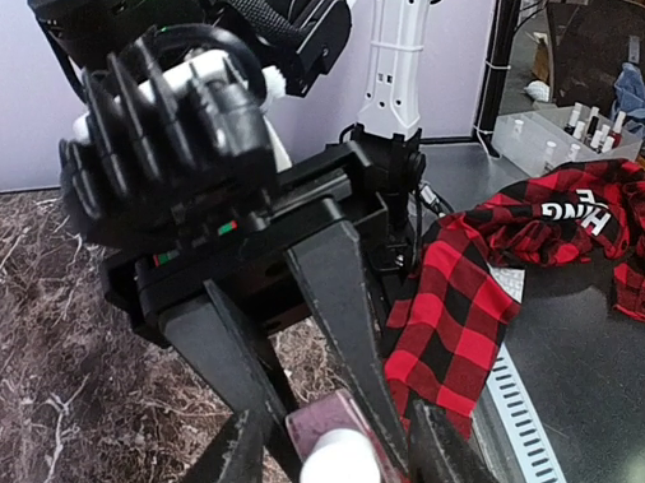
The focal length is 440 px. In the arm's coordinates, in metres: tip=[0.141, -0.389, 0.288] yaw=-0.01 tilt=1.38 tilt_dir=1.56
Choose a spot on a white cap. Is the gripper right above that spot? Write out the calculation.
White cap: pixel (340, 472)
Spot straight below the gripper: (336, 429)
Offset right in the image ≈ 0.000 m
Offset up in the image ≈ -0.014 m
Image right, in the arm's axes = (cos(yaw), sin(yaw)) = (cos(-0.01), sin(-0.01)) = (1.000, -0.010)
Image up, in the arm's axes = (-sin(yaw), cos(yaw)) = (0.010, 1.000)
Move = offset right * image right + offset up * image up = 0.000 * (1.000, -0.010) + (-0.014) * (0.010, 1.000) = (0.000, -0.014) m
New position = tip + move = (0.141, -0.389) + (0.000, -0.014) = (0.141, -0.403) m
Length of the move = sqrt(0.000^2 + (-0.014)^2) = 0.014 m
Lined up (within 0.02 m)? 0.014 < 0.02, so yes
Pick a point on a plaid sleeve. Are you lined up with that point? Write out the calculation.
Plaid sleeve: pixel (451, 328)
Spot straight below the gripper: (336, 429)
Offset right in the image ≈ 0.126 m
Offset up in the image ≈ 0.221 m
Image right, in the arm's axes = (cos(yaw), sin(yaw)) = (cos(-0.01), sin(-0.01)) = (1.000, -0.010)
Image up, in the arm's axes = (-sin(yaw), cos(yaw)) = (0.010, 1.000)
Move = offset right * image right + offset up * image up = 0.126 * (1.000, -0.010) + 0.221 * (0.010, 1.000) = (0.128, 0.220) m
New position = tip + move = (0.141, -0.389) + (0.128, 0.220) = (0.269, -0.169) m
Length of the move = sqrt(0.128^2 + 0.220^2) = 0.255 m
Lined up (within 0.02 m)? 0.255 >= 0.02, so no
